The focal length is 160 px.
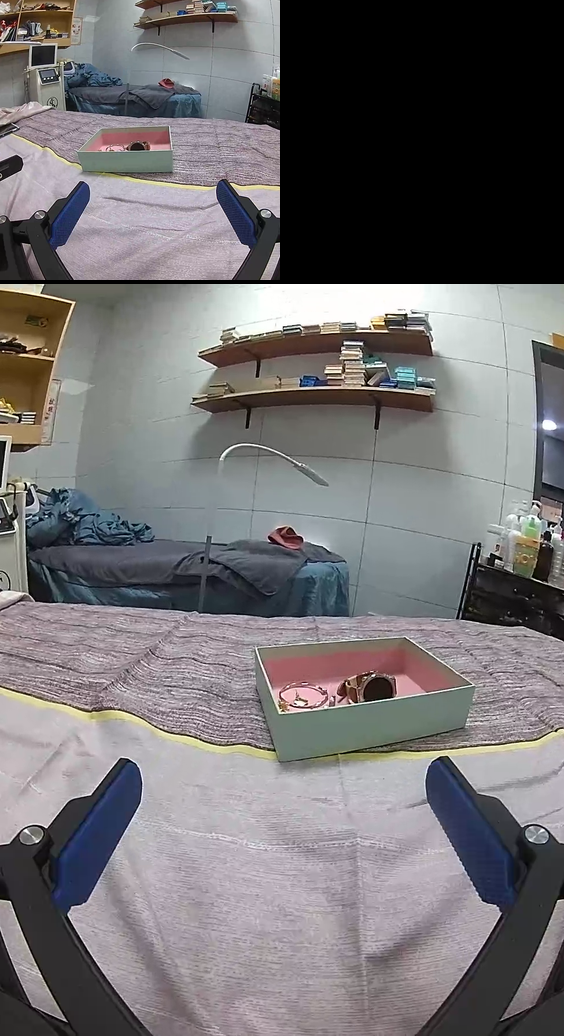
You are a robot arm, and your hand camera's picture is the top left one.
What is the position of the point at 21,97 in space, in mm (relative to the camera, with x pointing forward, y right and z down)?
(1416, -1387, -471)

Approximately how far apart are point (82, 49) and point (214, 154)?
10.021 feet

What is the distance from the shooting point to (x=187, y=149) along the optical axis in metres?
0.387

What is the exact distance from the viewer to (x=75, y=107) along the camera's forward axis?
5.960 ft

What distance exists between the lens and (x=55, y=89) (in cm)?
143.8

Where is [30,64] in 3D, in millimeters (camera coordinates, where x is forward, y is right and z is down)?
(1244, -1176, -778)

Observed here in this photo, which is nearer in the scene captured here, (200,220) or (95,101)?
(200,220)

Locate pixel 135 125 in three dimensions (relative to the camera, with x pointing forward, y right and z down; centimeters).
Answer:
(59.1, -1.8, -5.3)

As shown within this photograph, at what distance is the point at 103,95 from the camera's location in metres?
1.404

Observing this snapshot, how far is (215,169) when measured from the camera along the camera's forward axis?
0.290 m

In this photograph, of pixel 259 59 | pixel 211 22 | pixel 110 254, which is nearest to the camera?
pixel 110 254

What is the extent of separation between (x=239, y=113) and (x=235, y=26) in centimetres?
83.6

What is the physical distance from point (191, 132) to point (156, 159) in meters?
0.231

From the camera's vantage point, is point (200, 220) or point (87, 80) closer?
point (200, 220)

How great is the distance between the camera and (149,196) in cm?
24.3

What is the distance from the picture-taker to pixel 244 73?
1.080 meters

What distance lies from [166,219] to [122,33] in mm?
2485

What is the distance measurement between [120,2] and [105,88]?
1575 millimetres

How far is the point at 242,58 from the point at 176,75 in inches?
29.26

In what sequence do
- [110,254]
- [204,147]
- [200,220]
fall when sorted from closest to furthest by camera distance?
1. [110,254]
2. [200,220]
3. [204,147]

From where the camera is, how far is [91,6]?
2.182m

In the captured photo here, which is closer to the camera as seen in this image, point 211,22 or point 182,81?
point 211,22

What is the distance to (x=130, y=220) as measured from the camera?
196 mm
